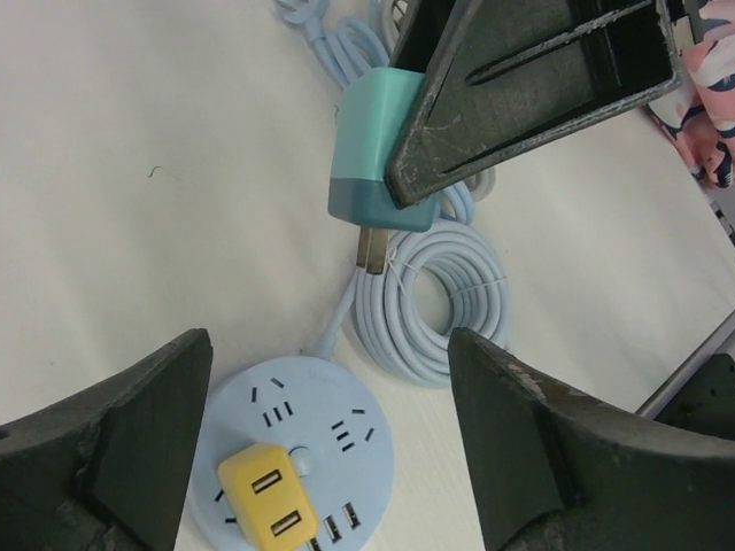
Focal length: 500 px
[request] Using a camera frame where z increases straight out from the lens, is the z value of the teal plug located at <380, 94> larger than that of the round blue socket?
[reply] no
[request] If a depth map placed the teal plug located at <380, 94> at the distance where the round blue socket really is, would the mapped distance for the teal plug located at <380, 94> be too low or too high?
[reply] too high
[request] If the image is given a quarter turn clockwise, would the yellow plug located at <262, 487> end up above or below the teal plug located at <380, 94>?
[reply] above
